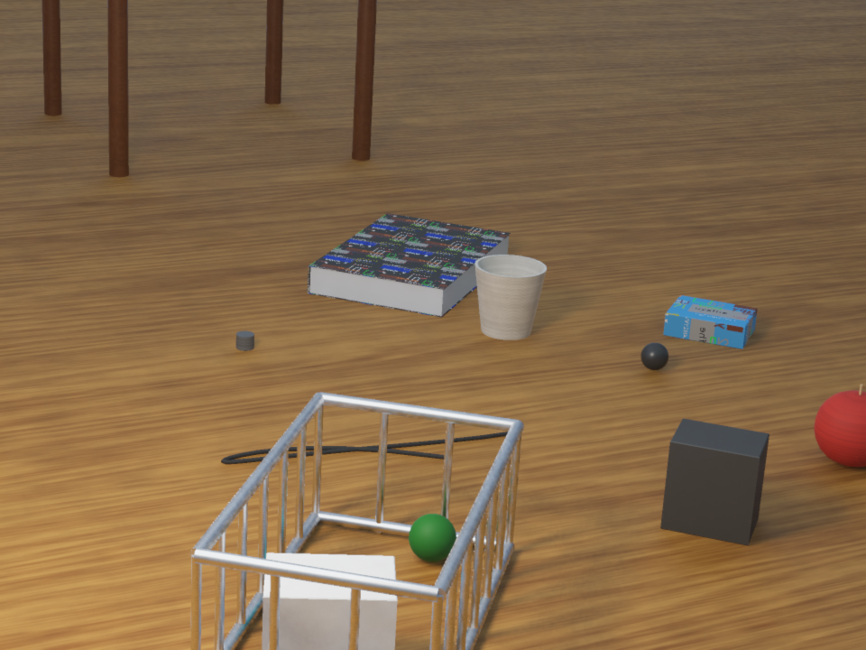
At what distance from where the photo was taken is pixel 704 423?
153.2 cm

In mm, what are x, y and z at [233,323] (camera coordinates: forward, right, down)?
(1945, -224, -2)

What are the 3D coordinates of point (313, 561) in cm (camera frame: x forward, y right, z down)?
(125.4, -8.7, 17.1)

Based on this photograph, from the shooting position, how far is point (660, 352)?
1865 mm

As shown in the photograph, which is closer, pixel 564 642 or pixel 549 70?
pixel 564 642

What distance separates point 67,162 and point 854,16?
7.530 feet

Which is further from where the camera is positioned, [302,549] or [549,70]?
[549,70]

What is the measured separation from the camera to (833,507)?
158.1 cm

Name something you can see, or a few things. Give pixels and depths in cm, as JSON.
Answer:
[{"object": "book", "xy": [406, 264], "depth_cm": 206.5}, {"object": "cup", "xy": [508, 294], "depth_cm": 191.7}]

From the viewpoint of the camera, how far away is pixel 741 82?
335.3 centimetres

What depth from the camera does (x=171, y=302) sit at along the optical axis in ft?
6.556

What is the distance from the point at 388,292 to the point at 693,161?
0.899 meters

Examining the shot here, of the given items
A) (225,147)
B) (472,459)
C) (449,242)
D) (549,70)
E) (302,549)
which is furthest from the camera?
(549,70)

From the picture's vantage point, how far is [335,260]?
6.779 feet

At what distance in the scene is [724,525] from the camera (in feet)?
4.920

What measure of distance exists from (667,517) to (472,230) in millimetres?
770

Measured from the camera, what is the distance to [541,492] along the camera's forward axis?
1577 millimetres

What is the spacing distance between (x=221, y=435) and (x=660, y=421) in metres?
0.442
